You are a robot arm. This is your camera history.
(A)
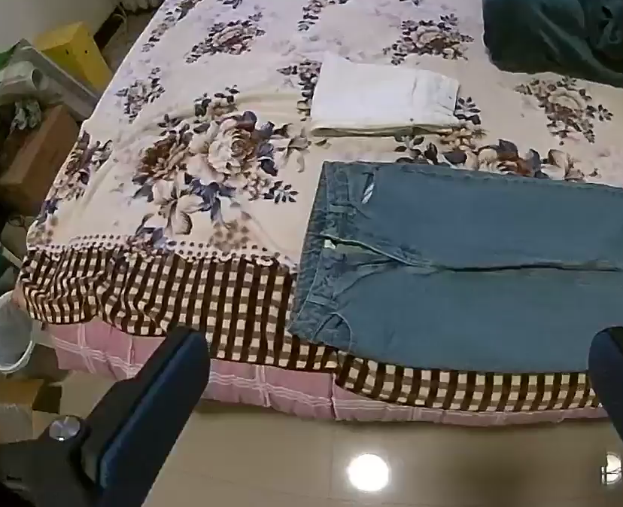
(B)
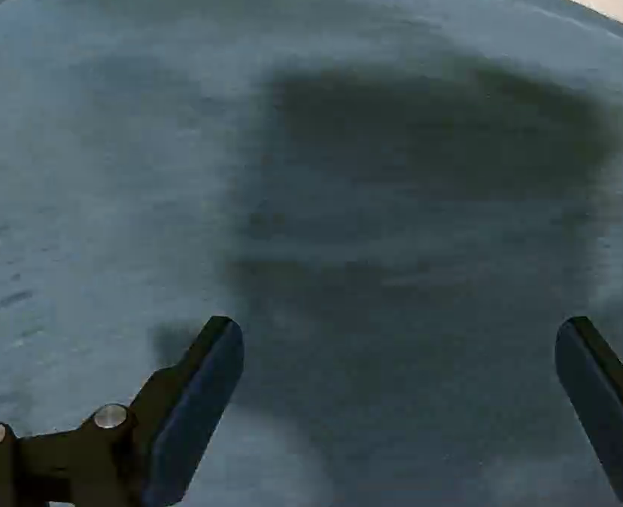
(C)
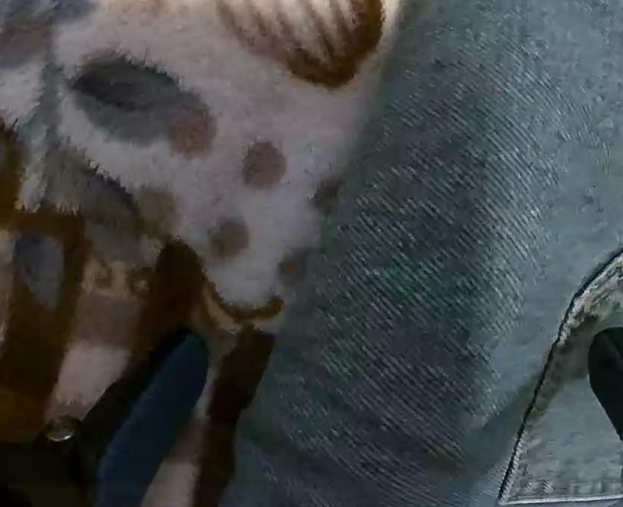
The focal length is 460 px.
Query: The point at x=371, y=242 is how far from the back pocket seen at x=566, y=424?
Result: 8 centimetres
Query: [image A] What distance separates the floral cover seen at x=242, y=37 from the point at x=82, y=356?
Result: 92 centimetres
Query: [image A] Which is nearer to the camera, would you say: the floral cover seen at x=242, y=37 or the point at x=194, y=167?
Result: the point at x=194, y=167
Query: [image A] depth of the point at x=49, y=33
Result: 173 centimetres
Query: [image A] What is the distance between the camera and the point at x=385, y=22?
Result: 112 centimetres
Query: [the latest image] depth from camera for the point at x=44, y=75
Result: 8 centimetres
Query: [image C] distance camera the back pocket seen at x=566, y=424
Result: 11 centimetres
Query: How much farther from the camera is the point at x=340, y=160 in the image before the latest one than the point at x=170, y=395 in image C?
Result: 4 centimetres
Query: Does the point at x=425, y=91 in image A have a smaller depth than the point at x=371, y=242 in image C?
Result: no
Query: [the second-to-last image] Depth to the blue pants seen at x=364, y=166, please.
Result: 14 centimetres
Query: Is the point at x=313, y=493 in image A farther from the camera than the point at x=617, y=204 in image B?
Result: yes
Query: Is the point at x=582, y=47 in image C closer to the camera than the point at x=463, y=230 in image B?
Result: yes
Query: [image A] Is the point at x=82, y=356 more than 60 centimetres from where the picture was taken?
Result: yes
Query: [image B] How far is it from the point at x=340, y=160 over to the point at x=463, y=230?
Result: 5 centimetres
